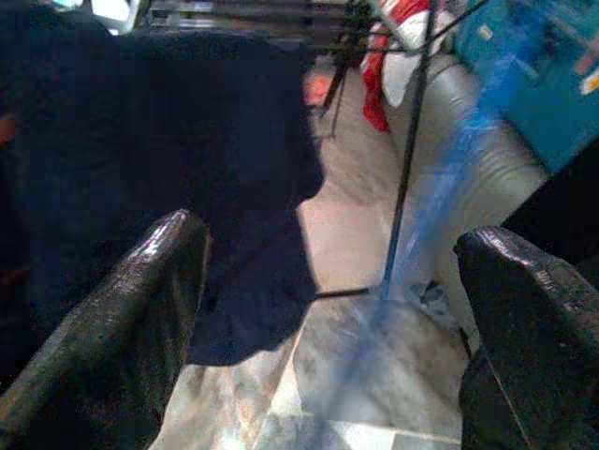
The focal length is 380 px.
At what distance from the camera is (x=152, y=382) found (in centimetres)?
6.9

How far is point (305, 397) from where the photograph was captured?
30.66 inches

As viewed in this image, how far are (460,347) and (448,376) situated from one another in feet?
0.266

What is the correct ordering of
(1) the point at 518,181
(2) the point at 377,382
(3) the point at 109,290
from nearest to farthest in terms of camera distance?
1. (3) the point at 109,290
2. (1) the point at 518,181
3. (2) the point at 377,382

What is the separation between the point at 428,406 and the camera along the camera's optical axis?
0.803 m

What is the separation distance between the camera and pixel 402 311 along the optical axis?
93.3 cm

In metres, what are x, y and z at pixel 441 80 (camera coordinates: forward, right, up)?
(0.848, 0.314, 0.315)

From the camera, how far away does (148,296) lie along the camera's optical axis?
0.214ft

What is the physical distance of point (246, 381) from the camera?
2.558 ft

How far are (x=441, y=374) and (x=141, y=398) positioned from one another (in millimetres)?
910

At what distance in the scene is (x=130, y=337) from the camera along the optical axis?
0.199ft

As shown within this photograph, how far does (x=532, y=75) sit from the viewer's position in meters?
0.656

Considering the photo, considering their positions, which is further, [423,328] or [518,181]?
[423,328]

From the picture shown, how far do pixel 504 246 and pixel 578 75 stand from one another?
65.4 centimetres

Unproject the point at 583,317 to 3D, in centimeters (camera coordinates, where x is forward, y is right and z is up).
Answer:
(6.2, 4.6, -1.6)

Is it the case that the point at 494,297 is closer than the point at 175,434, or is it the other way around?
the point at 494,297

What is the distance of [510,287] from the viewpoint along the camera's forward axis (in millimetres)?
78

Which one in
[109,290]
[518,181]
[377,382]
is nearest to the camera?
[109,290]

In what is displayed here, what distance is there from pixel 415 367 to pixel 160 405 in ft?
2.878

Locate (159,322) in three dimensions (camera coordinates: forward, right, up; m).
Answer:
(0.070, -0.026, -0.019)

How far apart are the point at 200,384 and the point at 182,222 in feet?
2.528
